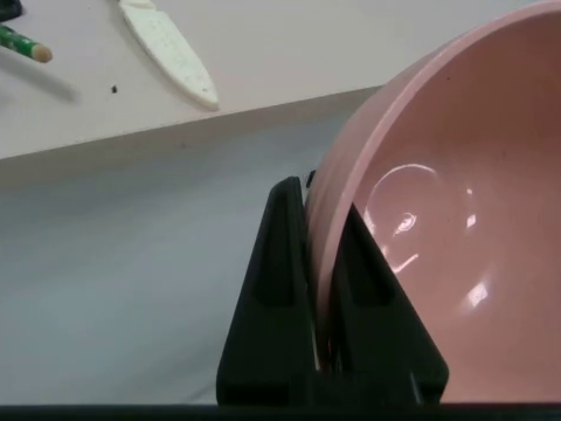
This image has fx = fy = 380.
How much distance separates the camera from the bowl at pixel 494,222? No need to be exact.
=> ~16 centimeters
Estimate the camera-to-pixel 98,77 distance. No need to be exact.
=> ~22 centimeters
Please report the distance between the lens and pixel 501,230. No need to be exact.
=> ~16 centimeters
